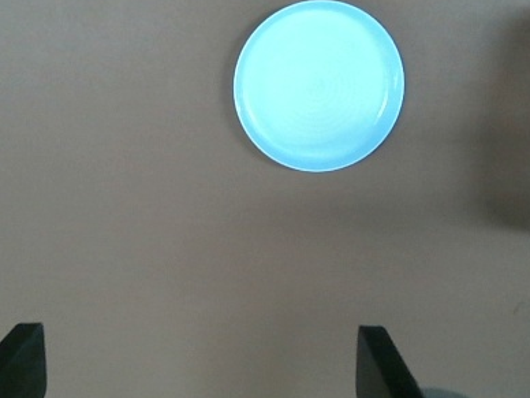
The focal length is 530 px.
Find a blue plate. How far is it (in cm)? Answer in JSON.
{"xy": [318, 86], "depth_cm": 58.5}
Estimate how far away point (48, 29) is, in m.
0.575
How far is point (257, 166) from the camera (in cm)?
60.4
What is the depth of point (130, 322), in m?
0.634
